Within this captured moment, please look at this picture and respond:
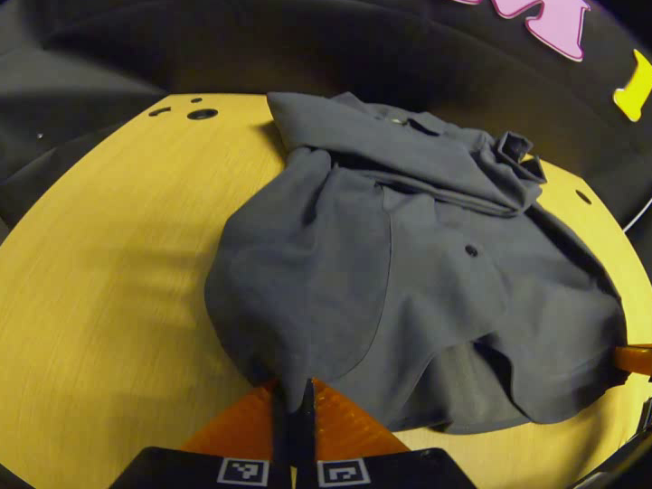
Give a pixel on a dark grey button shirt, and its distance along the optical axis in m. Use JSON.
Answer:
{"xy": [406, 277], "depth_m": 0.220}

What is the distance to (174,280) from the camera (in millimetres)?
204

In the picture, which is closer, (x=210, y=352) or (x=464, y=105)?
(x=210, y=352)

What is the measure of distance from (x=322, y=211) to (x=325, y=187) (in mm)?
39

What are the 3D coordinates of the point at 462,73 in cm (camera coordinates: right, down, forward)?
(25.5, -34.8, 39.2)

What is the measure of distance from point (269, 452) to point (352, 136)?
0.327 meters

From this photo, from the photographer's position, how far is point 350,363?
167mm

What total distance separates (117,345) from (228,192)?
20.2cm

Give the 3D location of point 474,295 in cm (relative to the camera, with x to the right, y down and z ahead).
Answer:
(12.2, 4.5, 21.0)

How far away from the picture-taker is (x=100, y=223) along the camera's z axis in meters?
0.230

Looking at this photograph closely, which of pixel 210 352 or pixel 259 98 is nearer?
pixel 210 352

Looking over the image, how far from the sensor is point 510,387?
0.161 meters

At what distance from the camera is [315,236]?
0.227m

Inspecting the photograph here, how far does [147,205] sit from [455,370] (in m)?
0.322

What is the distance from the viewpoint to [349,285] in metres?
0.208

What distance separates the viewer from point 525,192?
295mm

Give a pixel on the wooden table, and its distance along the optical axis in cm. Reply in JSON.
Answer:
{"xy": [98, 286], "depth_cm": 18.3}

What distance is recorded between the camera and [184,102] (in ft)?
1.535

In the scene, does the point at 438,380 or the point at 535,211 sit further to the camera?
the point at 535,211
